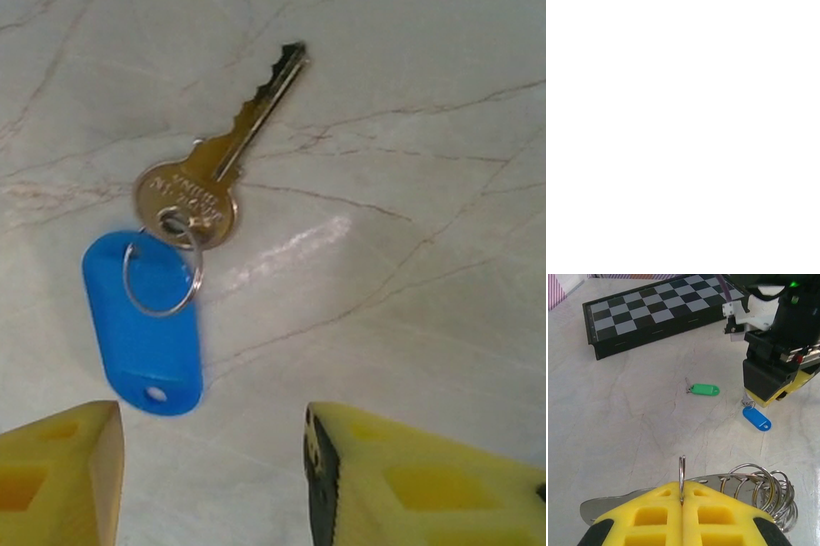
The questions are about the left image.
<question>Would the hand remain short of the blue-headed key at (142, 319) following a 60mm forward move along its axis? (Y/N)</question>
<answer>N</answer>
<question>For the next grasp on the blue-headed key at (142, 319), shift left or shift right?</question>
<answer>Left</answer>
